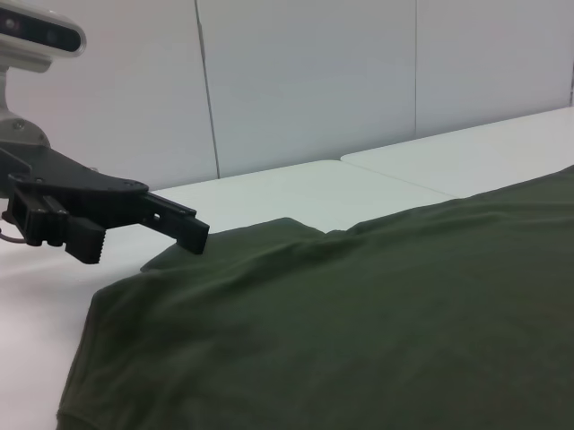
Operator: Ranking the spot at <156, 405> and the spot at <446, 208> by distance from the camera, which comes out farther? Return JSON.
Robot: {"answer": "spot at <446, 208>"}
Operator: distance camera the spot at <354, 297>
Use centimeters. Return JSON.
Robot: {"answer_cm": 42.7}
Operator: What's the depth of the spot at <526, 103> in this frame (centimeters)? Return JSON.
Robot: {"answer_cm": 112.1}
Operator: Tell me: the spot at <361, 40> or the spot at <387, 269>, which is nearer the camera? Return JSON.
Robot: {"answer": "spot at <387, 269>"}
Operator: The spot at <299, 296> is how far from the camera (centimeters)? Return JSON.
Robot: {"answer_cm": 43.5}
